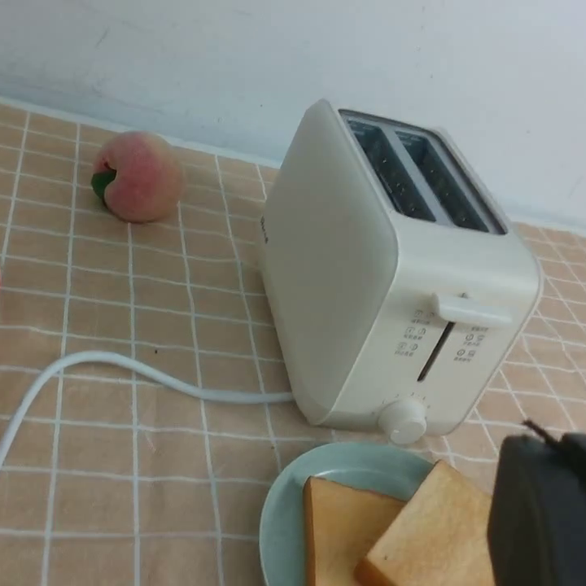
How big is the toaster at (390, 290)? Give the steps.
Physical size ≈ 24.3 cm
Endpoints: (355, 430), (432, 129)
Size in the image = √((432 - 355)² + (430 - 129)²) = 311 px
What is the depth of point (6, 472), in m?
0.410
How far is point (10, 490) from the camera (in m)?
0.403
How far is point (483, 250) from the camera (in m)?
0.454
